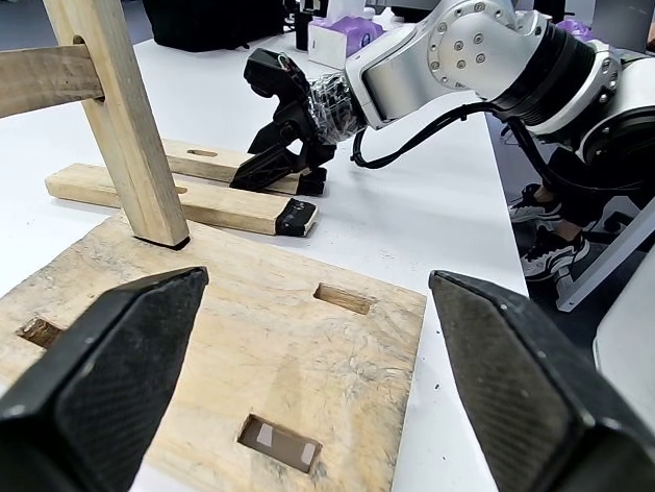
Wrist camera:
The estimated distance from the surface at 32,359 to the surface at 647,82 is 413mm.
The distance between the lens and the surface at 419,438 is 160mm.
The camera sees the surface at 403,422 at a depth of 149mm.
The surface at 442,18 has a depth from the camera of 222mm.
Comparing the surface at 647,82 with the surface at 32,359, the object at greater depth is the surface at 647,82.
